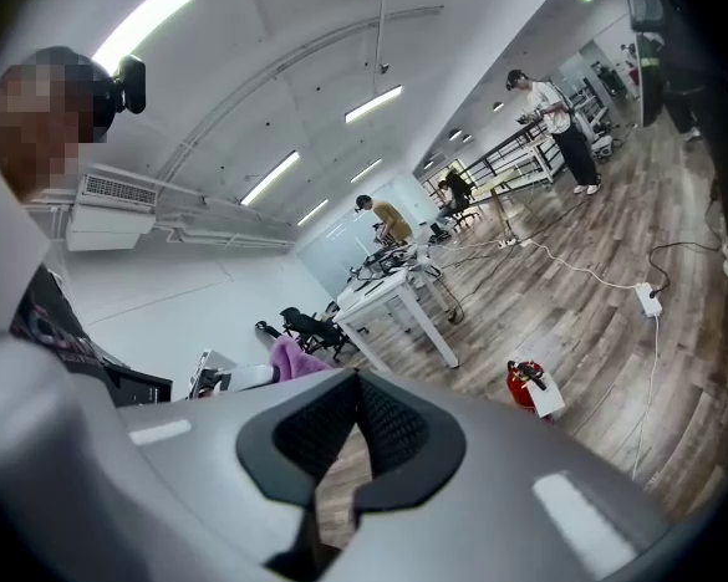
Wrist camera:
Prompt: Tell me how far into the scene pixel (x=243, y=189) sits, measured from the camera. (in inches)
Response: ~126.4 in.

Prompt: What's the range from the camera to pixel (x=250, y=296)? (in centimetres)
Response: ~332.5 cm.

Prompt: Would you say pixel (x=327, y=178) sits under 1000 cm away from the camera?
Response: Yes.

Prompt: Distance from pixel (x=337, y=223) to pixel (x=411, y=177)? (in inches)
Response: ~109.2 in.

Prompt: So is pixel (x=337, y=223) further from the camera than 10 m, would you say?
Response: No.

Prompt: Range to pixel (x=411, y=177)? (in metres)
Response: ~5.261 m.

